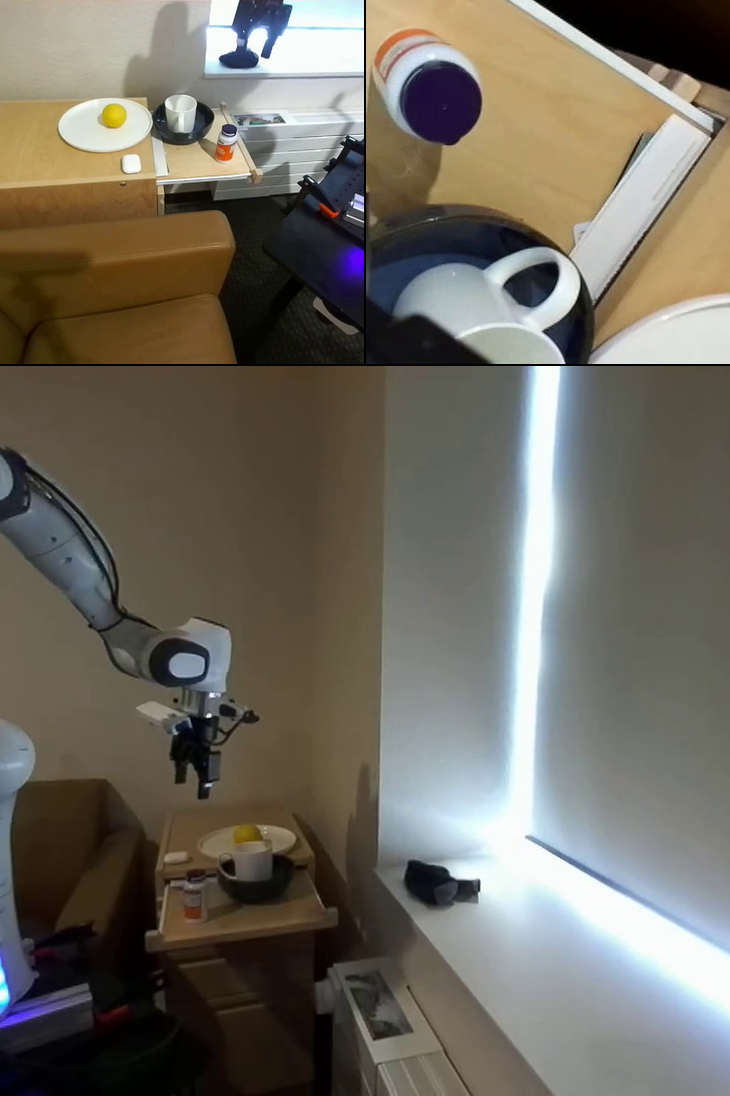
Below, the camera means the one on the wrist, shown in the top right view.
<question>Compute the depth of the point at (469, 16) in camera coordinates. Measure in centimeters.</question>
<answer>From the viewpoint of this photo, the point at (469, 16) is 43.2 cm away.</answer>
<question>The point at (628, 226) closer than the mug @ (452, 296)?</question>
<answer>no</answer>
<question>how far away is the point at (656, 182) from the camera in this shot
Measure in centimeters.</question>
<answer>The point at (656, 182) lies at roughly 50.3 cm from the camera.</answer>
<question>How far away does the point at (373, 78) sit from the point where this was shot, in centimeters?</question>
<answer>From the lens, the point at (373, 78) is about 42.1 cm away.</answer>
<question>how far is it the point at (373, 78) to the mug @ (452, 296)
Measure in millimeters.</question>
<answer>The distance separating the point at (373, 78) and the mug @ (452, 296) is roughly 144 mm.</answer>
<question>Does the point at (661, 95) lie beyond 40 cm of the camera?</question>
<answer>yes</answer>
